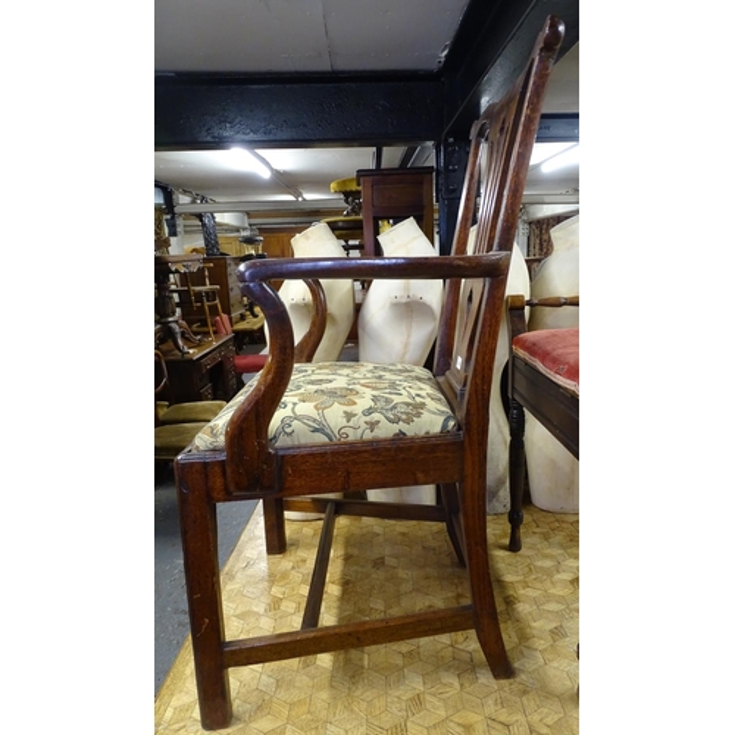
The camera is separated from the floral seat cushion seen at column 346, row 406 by 93.1 cm.
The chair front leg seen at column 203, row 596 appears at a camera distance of 88.5 cm.
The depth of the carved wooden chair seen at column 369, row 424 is 92.0 cm.
